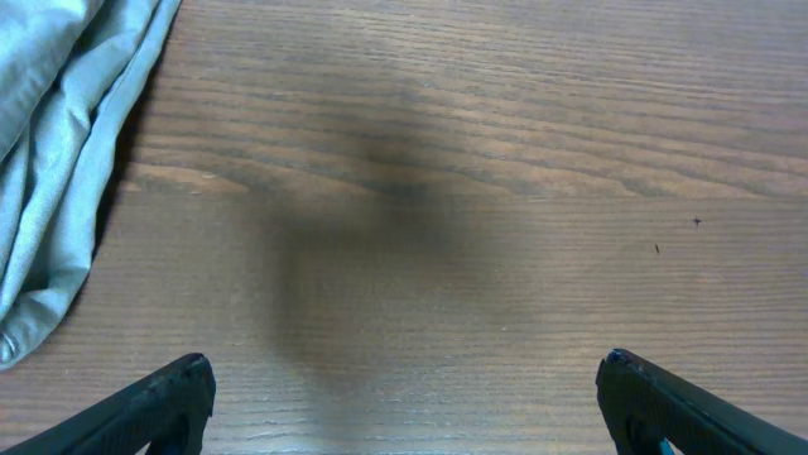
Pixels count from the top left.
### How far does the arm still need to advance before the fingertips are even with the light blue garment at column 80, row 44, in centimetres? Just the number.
17.3

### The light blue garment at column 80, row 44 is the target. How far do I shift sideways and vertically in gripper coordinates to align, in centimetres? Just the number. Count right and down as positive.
[-17.9, -6.4]

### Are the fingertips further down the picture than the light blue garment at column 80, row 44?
yes

